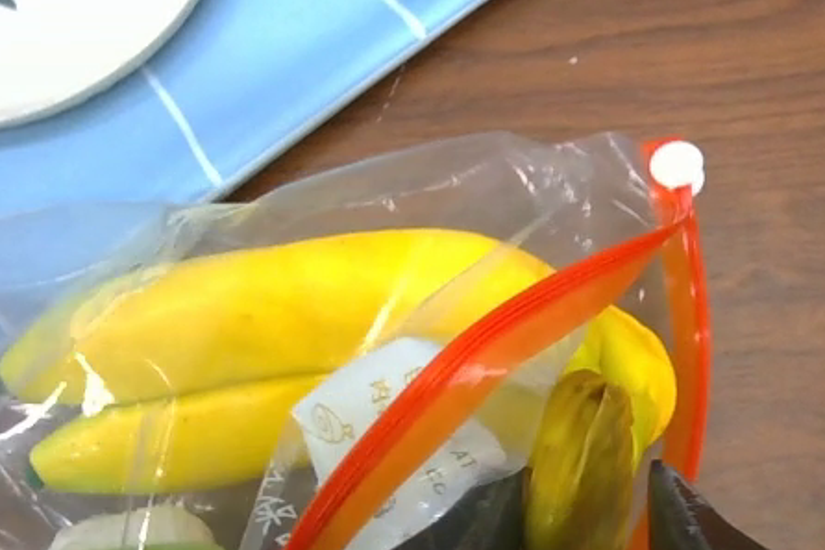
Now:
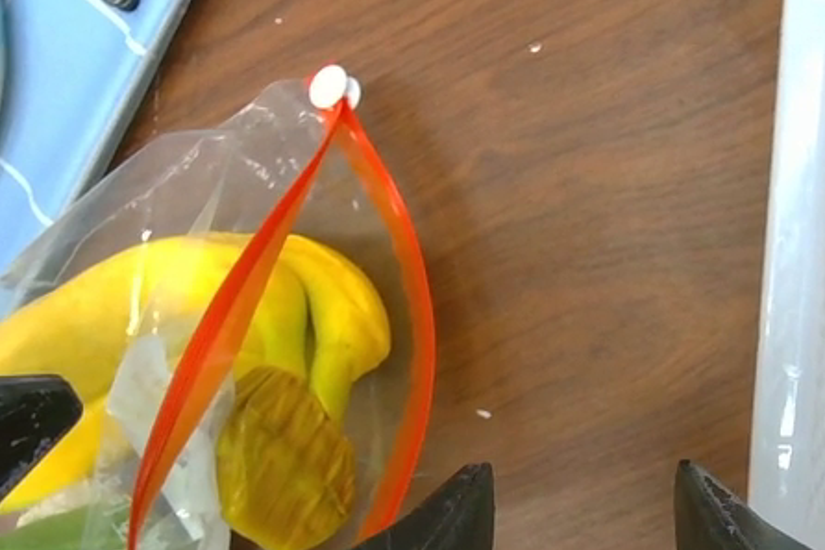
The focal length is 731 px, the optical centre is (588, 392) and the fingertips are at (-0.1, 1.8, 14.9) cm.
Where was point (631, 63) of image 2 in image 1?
out of view
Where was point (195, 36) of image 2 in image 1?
[466, 38]
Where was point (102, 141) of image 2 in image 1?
[333, 107]
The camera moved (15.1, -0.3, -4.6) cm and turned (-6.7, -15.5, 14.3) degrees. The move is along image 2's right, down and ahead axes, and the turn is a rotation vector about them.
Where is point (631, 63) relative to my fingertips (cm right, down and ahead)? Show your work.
In image 1: out of view, so can't triangulate
Depth ≈ 26.3 cm
Right of the camera = (x − centre x) × depth / focal length = (631 − 588) × 26.3 / 731 = 1.5 cm
Down from the camera = (y − centre y) × depth / focal length = (63 − 392) × 26.3 / 731 = -11.8 cm
From the fingertips = (right, down, depth) − fingertips = (1.5, -11.8, 26.3) − (-0.1, 1.8, 14.9) = (1.6, -13.6, 11.4) cm
Would closing now pinch that exact spot? no
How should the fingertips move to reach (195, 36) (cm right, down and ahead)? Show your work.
In image 1: (466, 38)
Lens distortion: small
Corrected for the turn = (466, 38) rotated by (6.7, 15.5, -14.3) degrees = (564, -44)
Shift in x = 564 − 195 = 369 px
Pixels from centre = 564 − 588 = -24 px
Depth = (focal length × move right − pixels from centre × move ahead) / shift = (731 × 15.1 − (-24) × (-4.6)) / 369 = (11038.1 − 110.4) / 369 = 10927.7 / 369 = 29.6 cm
Right of the camera ≈ -16.2 cm
Down from the camera ≈ -14.6 cm
From the fingertips = (right, down, depth) − fingertips = (-16.2, -14.6, 29.6) − (-0.1, 1.8, 14.9) = (-16.1, -16.4, 14.7) cm
Would closing now pinch that exact spot? no
